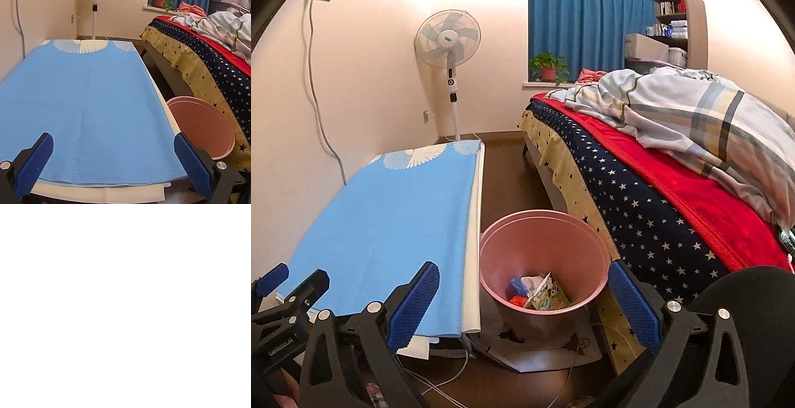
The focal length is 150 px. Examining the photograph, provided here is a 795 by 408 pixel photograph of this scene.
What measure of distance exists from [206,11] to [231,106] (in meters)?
2.503

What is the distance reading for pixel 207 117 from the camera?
48.5 cm

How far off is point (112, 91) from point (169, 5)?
1984mm

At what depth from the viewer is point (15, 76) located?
0.380 meters

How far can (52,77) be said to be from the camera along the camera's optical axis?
16.43 inches

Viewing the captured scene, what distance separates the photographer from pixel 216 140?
442 mm

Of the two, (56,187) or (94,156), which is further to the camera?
(94,156)

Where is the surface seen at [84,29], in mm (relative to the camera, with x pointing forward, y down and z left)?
(1554, -830, 463)

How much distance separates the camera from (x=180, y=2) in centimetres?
191.9

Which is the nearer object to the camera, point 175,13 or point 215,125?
point 215,125

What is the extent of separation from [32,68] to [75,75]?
16.3 centimetres

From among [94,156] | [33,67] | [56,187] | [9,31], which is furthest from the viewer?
[33,67]

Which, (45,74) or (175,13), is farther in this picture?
(175,13)

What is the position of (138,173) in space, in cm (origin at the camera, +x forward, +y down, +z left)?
(23.0, 11.8, -2.3)

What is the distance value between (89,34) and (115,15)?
15.02 inches

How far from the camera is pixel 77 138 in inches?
10.57

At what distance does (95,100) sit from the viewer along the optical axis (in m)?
0.361

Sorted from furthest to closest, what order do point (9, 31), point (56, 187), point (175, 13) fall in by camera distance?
point (175, 13), point (9, 31), point (56, 187)

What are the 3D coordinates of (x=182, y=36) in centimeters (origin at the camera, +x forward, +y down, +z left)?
(71.1, -33.7, -30.6)

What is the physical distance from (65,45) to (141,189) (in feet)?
2.142

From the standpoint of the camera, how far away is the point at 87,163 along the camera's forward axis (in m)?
0.232

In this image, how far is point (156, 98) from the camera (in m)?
0.388

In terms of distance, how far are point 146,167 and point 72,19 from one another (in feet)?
4.703
